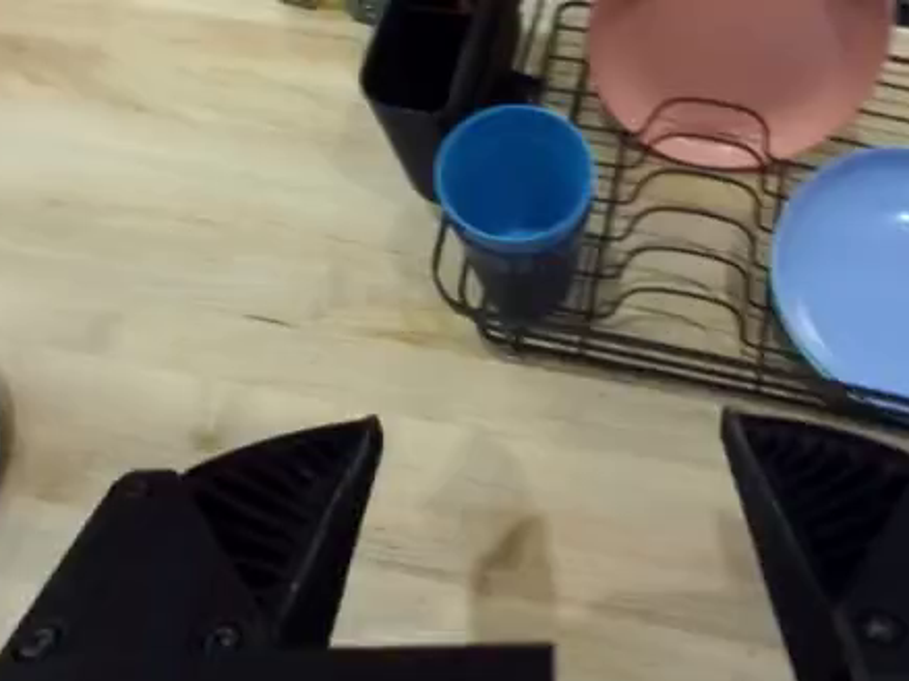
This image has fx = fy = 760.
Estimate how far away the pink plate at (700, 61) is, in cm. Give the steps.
Actual size ≈ 17.0 cm
Edge pixels: (595, 84), (872, 84)
Size in the image = 872 - 595 = 277 px
Depth = focal length × actual size / size in the image = 760 × 17.0 / 277 = 46.6 cm
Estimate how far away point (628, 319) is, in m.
0.488
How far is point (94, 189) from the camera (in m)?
0.519
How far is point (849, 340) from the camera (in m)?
0.461
